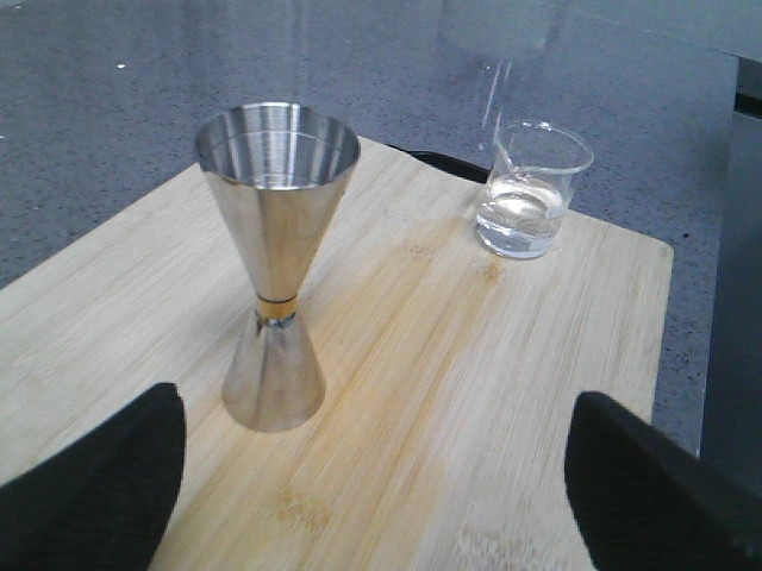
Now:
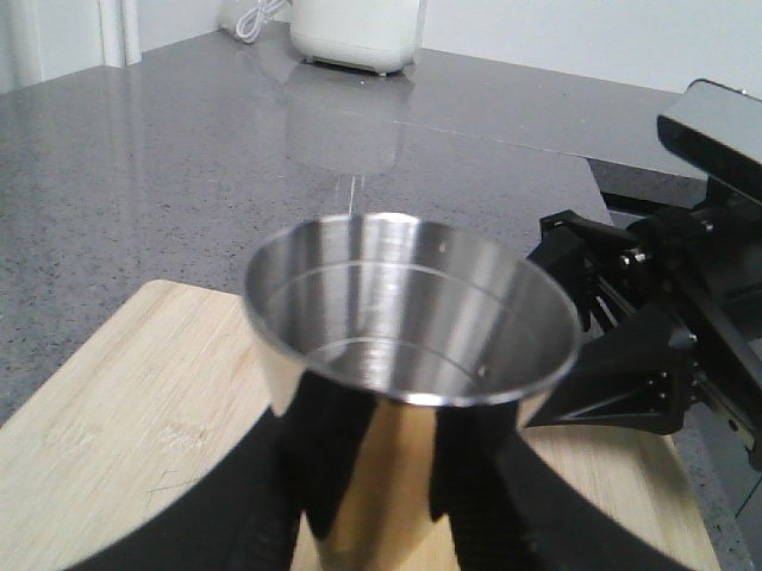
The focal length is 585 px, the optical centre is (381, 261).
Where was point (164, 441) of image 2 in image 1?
hidden
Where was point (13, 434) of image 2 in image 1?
[170, 190]
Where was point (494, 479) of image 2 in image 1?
on the gripper
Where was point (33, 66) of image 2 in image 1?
out of view
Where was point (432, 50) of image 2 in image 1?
out of view
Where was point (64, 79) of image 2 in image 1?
out of view
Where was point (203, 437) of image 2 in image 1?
hidden
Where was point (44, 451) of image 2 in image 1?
[188, 203]
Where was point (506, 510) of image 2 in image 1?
on the gripper
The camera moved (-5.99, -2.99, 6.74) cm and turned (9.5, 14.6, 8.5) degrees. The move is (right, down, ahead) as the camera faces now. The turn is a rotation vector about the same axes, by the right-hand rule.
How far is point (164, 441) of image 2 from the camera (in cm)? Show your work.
Match in image 1: hidden, so can't triangulate
Depth by eye ≈ 23.5 cm
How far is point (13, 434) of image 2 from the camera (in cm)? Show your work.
Match in image 1: (170, 190)
Lens distortion: small
With the camera's turn undone = (170, 190) rotated by (-9.5, -14.6, -8.5) degrees = (-21, 333)
Shift in y = 333 - 434 = -101 px
Pixels from centre = 333 - 261 = 72 px
Depth = (focal length · move down - pixels from centre · move ahead) / shift = (585 · (-2.99) - 72 · 6.74) / (-101) = (-1749.15 - 485.28) / (-101) = -2234.43 / (-101) = 22.1 cm
